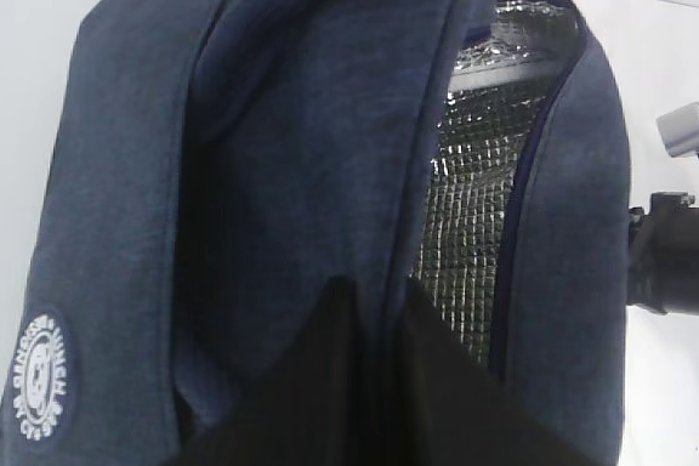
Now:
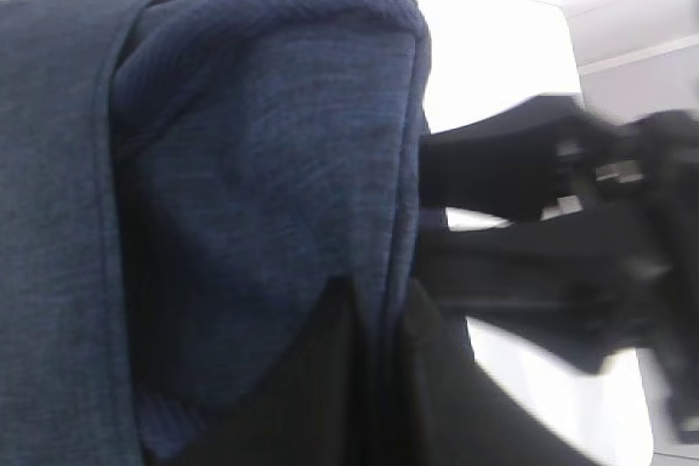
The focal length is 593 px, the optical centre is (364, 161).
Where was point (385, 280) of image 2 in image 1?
moved
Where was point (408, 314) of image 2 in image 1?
on the gripper
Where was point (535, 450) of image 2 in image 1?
on the gripper
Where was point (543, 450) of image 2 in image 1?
on the gripper
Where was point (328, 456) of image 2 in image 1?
on the gripper
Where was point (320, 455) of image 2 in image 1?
on the gripper
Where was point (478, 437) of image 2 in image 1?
on the gripper
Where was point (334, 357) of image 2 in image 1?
on the gripper
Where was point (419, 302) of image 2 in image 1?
on the gripper
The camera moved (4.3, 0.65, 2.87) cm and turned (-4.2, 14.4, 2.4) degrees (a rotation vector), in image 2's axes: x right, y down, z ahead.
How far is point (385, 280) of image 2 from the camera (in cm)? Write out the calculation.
In image 1: it moved, so can't triangulate
Depth by eye ~ 9.8 cm
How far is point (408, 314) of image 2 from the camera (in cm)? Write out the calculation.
In image 1: it moves with the camera, so can't triangulate
Depth by eye ~ 9.7 cm
